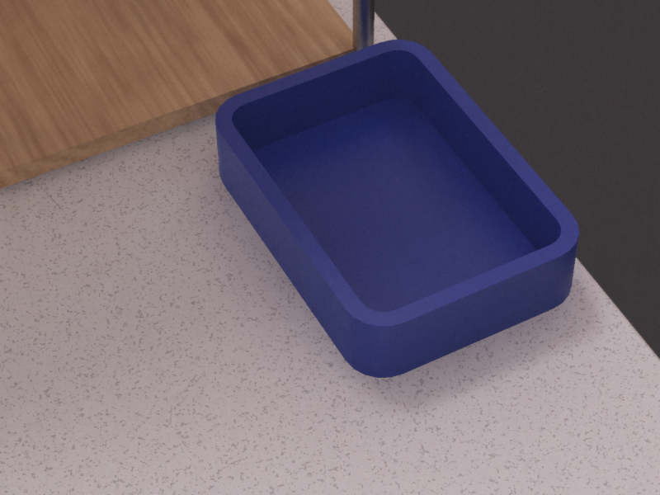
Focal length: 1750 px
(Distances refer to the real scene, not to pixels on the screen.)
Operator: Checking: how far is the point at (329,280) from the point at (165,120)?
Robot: roughly 13.7 cm
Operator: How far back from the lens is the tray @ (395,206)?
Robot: roughly 73.9 cm
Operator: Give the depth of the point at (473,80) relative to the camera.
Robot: roughly 176.2 cm
